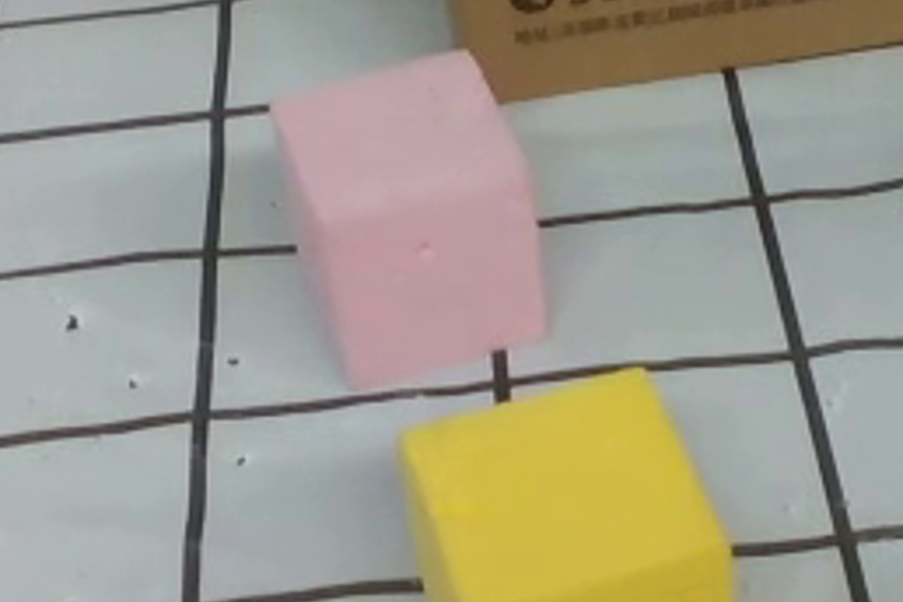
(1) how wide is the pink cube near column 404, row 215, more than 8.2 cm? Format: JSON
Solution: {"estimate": false}
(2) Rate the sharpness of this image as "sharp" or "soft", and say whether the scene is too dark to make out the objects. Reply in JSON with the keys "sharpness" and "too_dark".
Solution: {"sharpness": "soft", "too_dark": false}
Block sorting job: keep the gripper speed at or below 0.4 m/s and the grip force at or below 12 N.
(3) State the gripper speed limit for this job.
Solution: 0.4 m/s
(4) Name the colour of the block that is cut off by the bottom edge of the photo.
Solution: Yellow
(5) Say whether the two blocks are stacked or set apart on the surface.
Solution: Set apart
